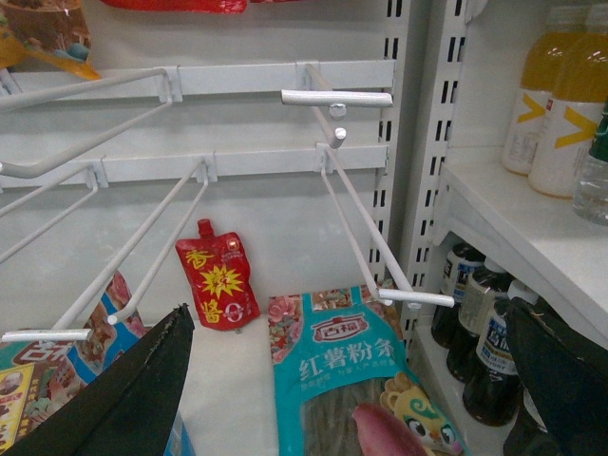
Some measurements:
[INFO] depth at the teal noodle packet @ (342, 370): 45.8 cm.
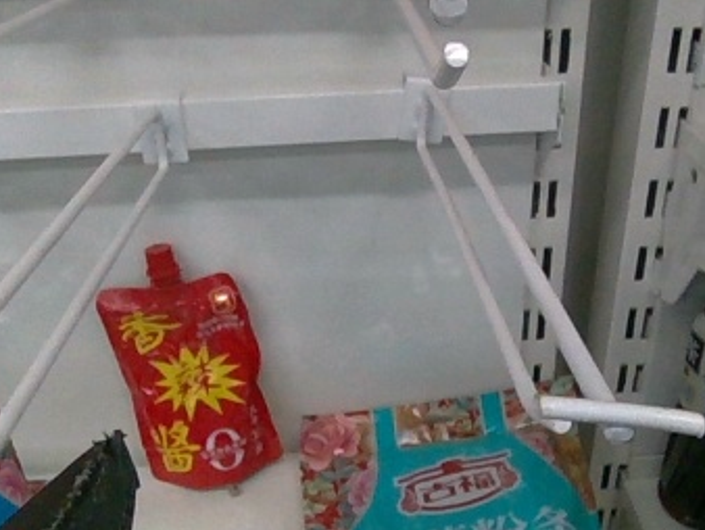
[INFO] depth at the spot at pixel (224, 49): 46.9 cm.
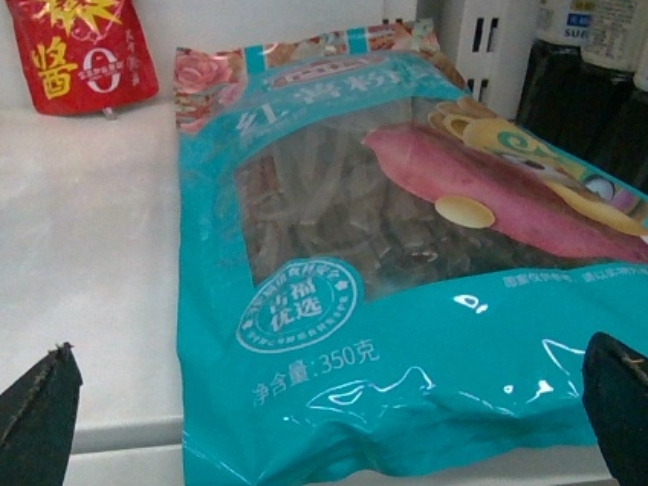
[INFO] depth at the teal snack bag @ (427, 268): 20.3 cm.
